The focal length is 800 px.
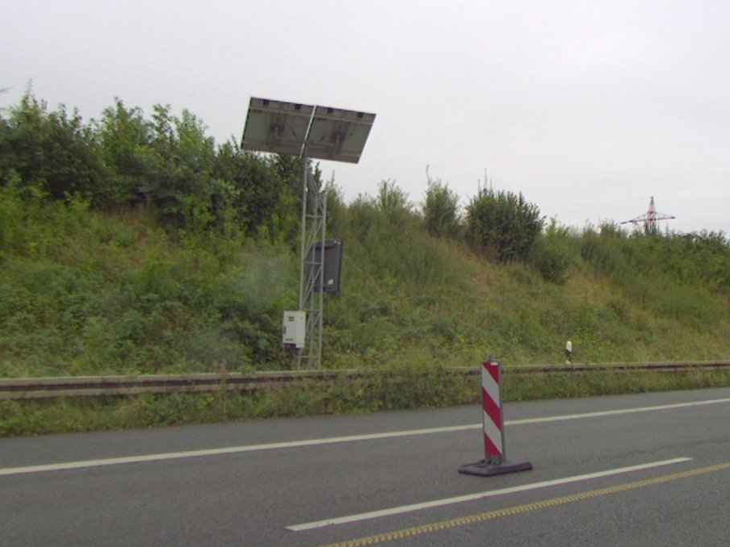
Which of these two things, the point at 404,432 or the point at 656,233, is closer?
the point at 404,432

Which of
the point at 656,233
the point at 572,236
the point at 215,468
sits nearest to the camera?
the point at 215,468

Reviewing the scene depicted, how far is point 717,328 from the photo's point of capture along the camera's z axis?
36.6m

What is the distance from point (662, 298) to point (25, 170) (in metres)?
27.2

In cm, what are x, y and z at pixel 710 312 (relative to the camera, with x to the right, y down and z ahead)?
(1644, 181, 3787)

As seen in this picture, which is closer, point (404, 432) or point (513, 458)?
point (513, 458)

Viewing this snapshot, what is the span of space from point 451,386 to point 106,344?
23.4 feet

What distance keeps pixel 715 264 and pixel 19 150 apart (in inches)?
1500

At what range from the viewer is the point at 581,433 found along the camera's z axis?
11727 millimetres

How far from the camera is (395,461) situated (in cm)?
913

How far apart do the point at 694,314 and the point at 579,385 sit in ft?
66.5

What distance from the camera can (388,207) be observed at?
32.1 metres

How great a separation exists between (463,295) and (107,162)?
12.3 meters

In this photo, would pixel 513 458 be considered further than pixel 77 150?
No

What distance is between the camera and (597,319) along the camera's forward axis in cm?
2965

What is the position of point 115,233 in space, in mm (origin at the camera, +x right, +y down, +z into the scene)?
(-6600, -1008, 21479)

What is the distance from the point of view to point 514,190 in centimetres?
3409

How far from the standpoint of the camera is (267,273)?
66.3 feet

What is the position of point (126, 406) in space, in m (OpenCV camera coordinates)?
(-3.76, 2.02, 12.60)

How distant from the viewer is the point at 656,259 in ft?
135

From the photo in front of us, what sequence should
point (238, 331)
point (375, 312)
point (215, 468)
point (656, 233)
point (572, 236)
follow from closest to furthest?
1. point (215, 468)
2. point (238, 331)
3. point (375, 312)
4. point (572, 236)
5. point (656, 233)

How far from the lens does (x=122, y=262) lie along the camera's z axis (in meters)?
20.3

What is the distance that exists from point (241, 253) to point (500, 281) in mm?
12783
